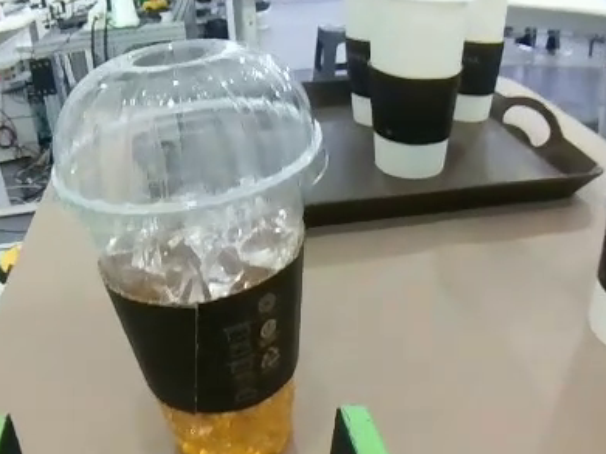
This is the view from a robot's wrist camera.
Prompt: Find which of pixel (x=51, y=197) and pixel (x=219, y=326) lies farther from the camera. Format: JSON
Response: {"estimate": "pixel (x=51, y=197)"}

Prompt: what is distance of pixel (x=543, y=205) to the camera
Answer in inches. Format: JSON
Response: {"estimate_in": 17.6}

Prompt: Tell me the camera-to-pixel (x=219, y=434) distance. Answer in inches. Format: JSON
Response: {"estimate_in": 8.5}

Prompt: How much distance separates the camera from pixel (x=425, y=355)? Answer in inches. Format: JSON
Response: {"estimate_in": 11.9}

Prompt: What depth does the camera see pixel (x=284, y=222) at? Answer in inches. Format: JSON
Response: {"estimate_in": 6.8}

